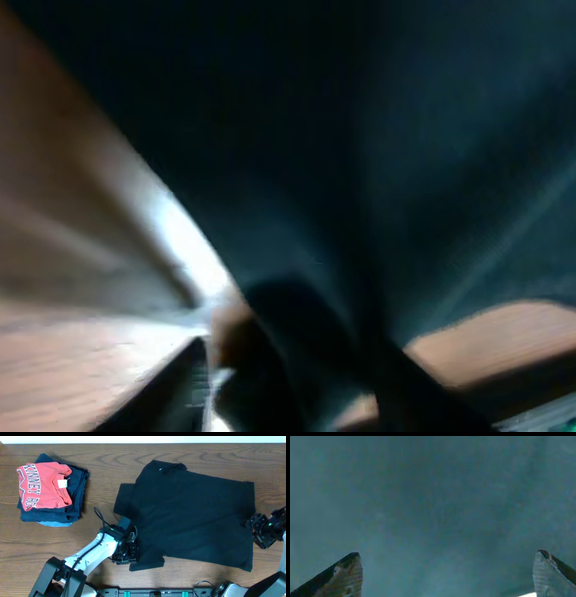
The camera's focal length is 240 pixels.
the cloth located at column 434, row 462 relative to the jaws, all three axes please -> 11 millimetres left, 0 millimetres up, 127 millimetres forward
